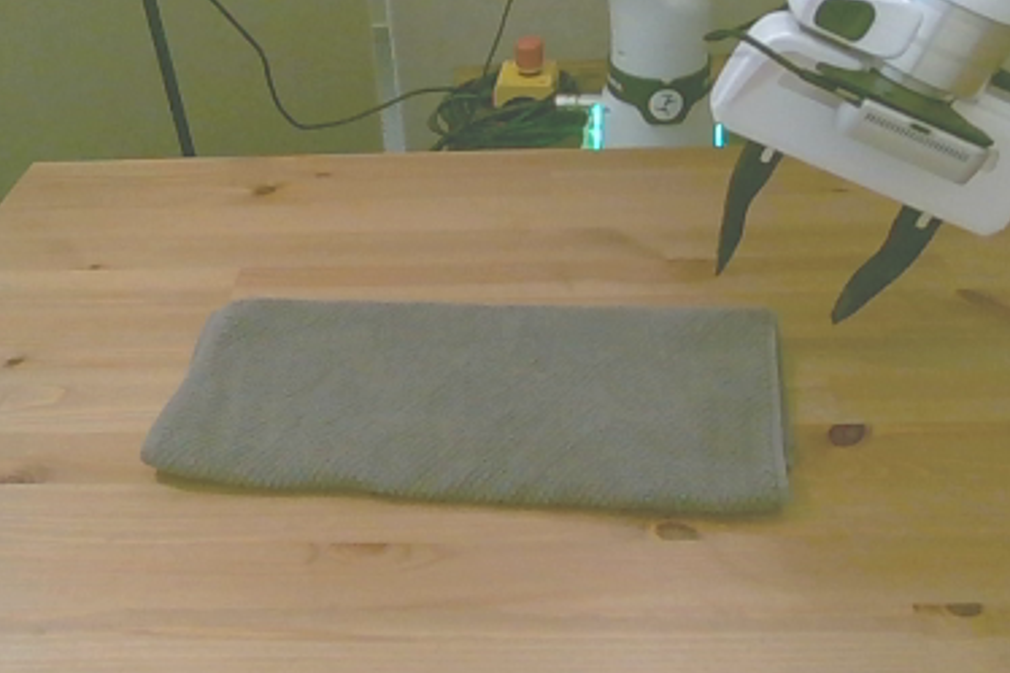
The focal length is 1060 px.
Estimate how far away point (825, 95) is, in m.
0.639
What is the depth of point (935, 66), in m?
0.593
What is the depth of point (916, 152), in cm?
64.2
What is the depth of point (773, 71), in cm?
63.5
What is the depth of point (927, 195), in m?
0.652
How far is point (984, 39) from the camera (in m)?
0.583
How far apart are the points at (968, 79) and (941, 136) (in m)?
0.050
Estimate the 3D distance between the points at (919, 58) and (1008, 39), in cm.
4.8
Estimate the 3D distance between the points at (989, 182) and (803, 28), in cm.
15.1
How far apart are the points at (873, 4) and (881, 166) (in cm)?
10.6
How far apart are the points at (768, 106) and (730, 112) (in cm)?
2.3
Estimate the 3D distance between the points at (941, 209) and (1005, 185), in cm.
3.9
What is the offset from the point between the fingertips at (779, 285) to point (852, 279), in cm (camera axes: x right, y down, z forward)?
4.6, -0.4, -1.0
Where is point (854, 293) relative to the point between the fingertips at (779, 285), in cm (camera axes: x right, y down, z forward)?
4.4, 0.4, -1.9
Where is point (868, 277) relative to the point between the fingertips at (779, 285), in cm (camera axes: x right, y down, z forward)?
5.1, -0.7, -2.6
